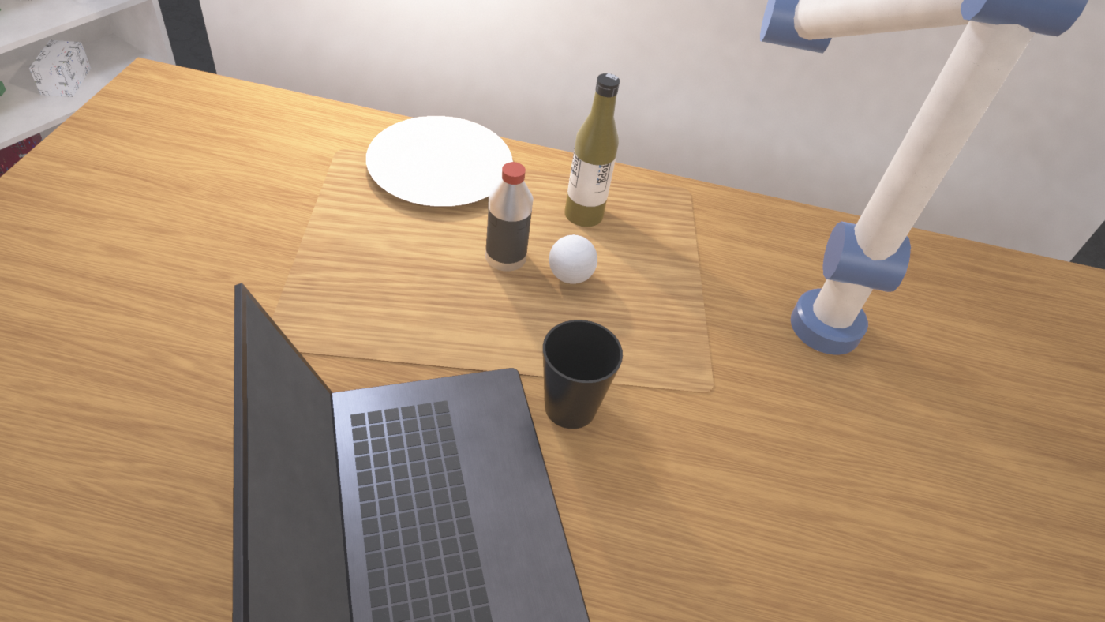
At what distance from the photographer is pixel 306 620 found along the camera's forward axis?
25.07 inches

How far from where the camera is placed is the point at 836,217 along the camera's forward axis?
1249 mm

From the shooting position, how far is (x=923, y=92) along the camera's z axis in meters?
1.322

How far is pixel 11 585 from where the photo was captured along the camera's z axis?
73.7 cm

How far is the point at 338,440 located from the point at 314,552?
0.181 metres

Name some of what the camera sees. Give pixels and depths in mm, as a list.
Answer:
- cup (581, 361): 932 mm
- bottle (509, 219): 1013 mm

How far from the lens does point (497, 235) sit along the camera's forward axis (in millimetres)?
1038

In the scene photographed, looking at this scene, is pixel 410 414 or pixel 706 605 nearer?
pixel 706 605

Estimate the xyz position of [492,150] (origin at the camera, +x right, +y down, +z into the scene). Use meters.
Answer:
(-0.097, -0.257, 1.244)

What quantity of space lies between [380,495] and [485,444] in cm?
12.9

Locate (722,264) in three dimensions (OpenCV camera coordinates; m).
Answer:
(0.251, -0.068, 1.144)

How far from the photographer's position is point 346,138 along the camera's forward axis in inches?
49.06

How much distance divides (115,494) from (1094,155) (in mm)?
1556

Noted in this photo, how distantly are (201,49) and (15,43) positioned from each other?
5.087 feet

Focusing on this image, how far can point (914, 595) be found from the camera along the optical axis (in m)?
0.830

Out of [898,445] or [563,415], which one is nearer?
[563,415]

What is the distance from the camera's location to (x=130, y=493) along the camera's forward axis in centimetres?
81.0

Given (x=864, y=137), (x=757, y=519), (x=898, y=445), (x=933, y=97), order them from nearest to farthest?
(x=933, y=97)
(x=757, y=519)
(x=898, y=445)
(x=864, y=137)
